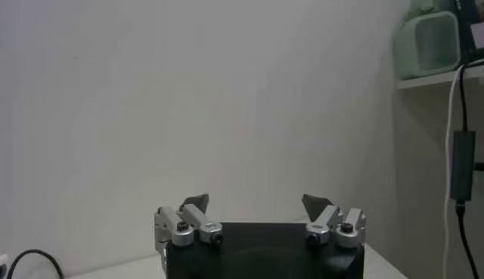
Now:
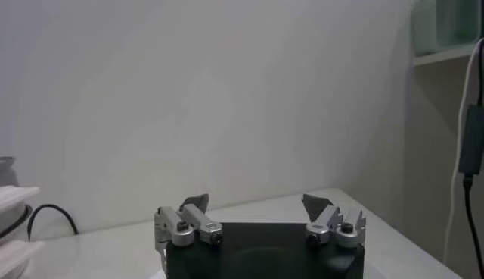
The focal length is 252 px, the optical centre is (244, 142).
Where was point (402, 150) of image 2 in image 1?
[394, 172]
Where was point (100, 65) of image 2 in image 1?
[84, 103]
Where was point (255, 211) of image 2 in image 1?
hidden
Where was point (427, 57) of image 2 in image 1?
[411, 82]
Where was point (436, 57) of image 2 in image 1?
[420, 81]
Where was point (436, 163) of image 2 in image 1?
[429, 183]
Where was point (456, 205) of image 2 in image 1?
[451, 225]
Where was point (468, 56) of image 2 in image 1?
[450, 82]
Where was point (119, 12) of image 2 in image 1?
[102, 50]
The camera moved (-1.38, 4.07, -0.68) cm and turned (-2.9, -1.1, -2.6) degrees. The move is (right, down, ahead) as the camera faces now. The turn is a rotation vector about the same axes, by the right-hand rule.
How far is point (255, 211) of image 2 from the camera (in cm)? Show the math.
Same point in image 1: hidden, so can't triangulate
Estimated depth ≈ 54.6 cm
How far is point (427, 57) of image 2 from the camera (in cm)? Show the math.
Same point in image 1: (411, 82)
Lens distortion: small
With the camera's turn undone = (411, 82) rotated by (2.9, 1.1, 2.6) degrees = (423, 75)
Shift in y = 75 − 57 = 18 px
Pixels from centre = 75 − 142 = -67 px
Depth = (focal length × move down − pixels from centre × move ahead) ÷ shift = (252 × 4.07 − (-67) × (-0.68)) ÷ 18 = (1025.64 − 45.56) ÷ 18 = 980.08 ÷ 18 = 54.4 cm
